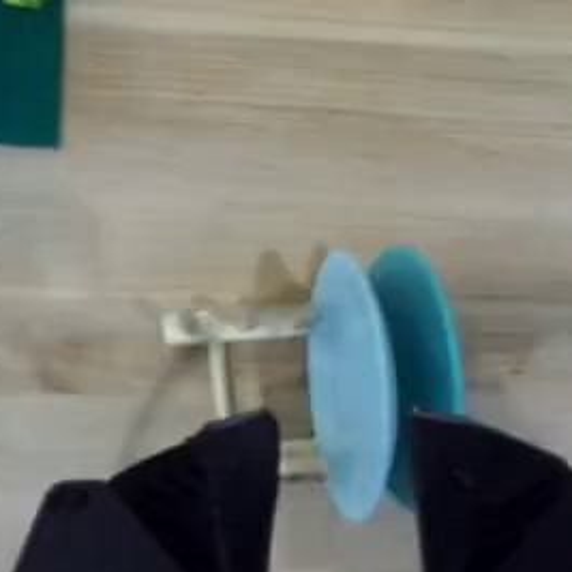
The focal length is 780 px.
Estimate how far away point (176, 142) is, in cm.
38.7
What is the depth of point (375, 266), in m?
0.35
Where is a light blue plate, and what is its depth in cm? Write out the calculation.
Pixel: (354, 408)
Endpoints: (340, 253), (363, 520)
Apparent size = √((363 - 340)² + (520 - 253)²) = 268 px
True size ≈ 10.6 cm
Depth = focal length · true size / apparent size = 780 · 10.6 / 268 = 30.9 cm
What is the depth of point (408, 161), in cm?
40.4
